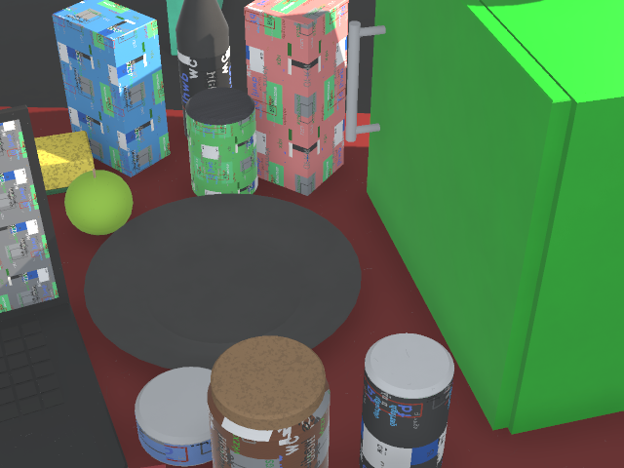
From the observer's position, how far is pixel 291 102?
102.4cm

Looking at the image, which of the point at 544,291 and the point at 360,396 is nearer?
the point at 544,291

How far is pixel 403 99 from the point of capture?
0.913 meters

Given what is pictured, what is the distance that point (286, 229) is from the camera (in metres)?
1.017

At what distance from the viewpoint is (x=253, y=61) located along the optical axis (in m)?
1.022

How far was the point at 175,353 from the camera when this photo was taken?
2.858 feet

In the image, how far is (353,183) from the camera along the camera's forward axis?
110.5cm

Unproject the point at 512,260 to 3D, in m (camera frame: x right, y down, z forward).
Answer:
(0.149, 0.020, 0.723)

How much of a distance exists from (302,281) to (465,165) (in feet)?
0.808

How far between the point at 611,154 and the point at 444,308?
278mm

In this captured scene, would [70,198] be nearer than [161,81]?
Yes

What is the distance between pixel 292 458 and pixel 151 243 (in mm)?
382

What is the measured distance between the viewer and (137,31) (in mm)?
1029

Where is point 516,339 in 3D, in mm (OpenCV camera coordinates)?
(158, 82, 754)

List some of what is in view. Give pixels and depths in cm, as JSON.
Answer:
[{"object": "can", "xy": [175, 416], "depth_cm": 78.5}, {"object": "plate", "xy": [220, 278], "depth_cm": 96.8}]

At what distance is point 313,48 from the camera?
38.62 inches

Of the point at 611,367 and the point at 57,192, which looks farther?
the point at 57,192

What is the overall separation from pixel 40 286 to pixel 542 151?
49.3cm
